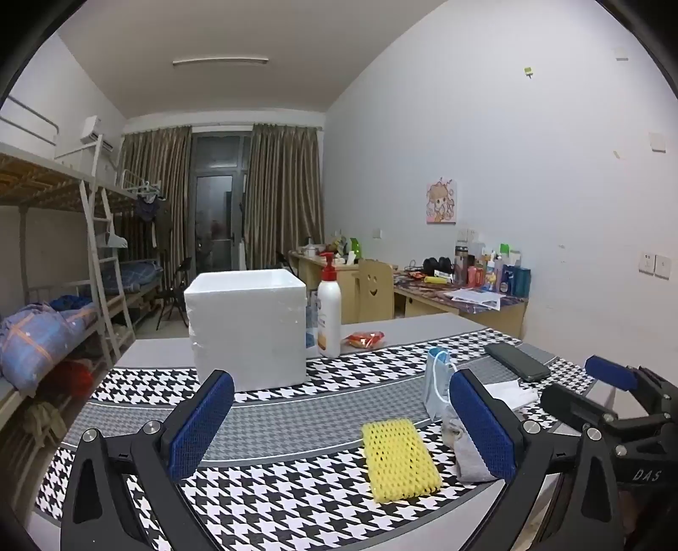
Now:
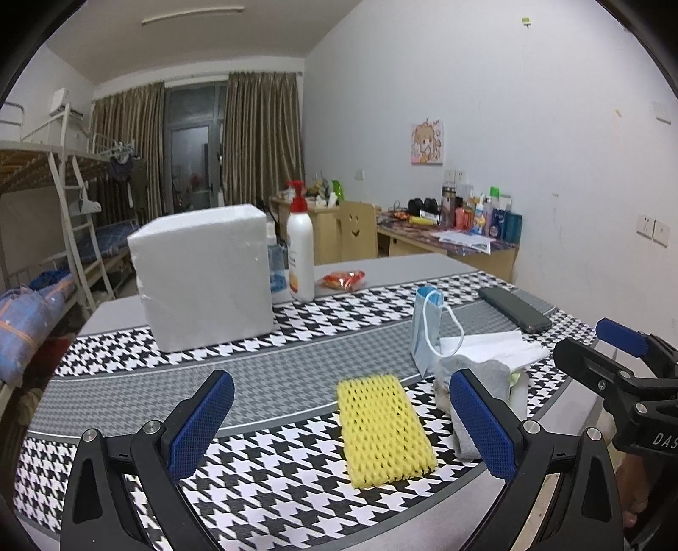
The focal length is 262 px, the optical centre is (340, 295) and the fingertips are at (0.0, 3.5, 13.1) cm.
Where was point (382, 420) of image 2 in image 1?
[398, 452]
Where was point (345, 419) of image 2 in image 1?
[369, 451]
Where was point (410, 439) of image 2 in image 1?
[421, 466]
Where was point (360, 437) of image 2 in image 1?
[381, 464]
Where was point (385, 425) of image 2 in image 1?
[401, 456]
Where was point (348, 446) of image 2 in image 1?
[372, 471]
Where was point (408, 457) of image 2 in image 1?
[419, 479]
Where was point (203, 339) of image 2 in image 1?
[244, 385]
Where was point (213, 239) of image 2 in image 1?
[261, 302]
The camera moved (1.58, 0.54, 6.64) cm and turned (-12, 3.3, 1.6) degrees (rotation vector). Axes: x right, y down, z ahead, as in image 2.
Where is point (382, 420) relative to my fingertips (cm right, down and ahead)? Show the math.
Match in image 1: (398, 452)
Lens distortion: too large to triangulate
Depth ≈ 20.4 cm
Right of the camera ≈ 3.5 cm
Down from the camera ≈ 10.7 cm
Offset = (right, down, depth) - fingertips = (3.5, 10.7, 20.4) - (0.0, 3.5, 13.1) = (3.5, 7.2, 7.3) cm
Between the fingers? no
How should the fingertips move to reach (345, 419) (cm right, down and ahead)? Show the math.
Match in image 1: (369, 451)
Lens distortion: too large to triangulate
Depth ≈ 20.8 cm
Right of the camera ≈ 0.4 cm
Down from the camera ≈ 10.7 cm
Offset = (right, down, depth) - fingertips = (0.4, 10.7, 20.8) - (0.0, 3.5, 13.1) = (0.4, 7.2, 7.7) cm
Between the fingers? no
